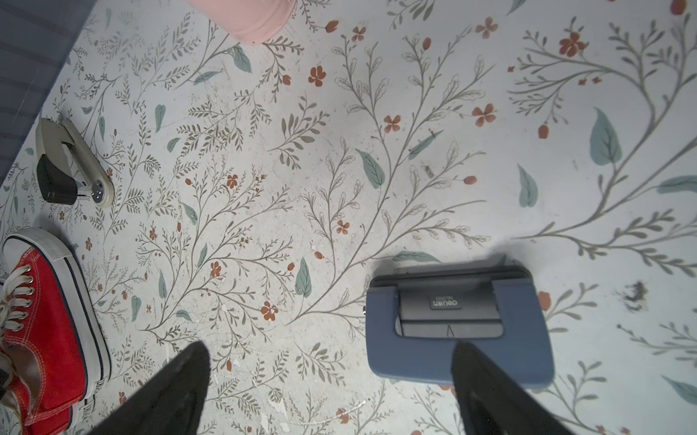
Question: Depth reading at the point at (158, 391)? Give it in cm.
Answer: Approximately 6.4 cm

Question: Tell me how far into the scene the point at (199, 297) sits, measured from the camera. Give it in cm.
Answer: Approximately 29.6 cm

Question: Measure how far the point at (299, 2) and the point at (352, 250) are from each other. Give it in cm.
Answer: Approximately 21.2 cm

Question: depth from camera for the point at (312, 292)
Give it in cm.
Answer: Approximately 24.4 cm

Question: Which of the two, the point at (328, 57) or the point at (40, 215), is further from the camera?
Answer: The point at (40, 215)

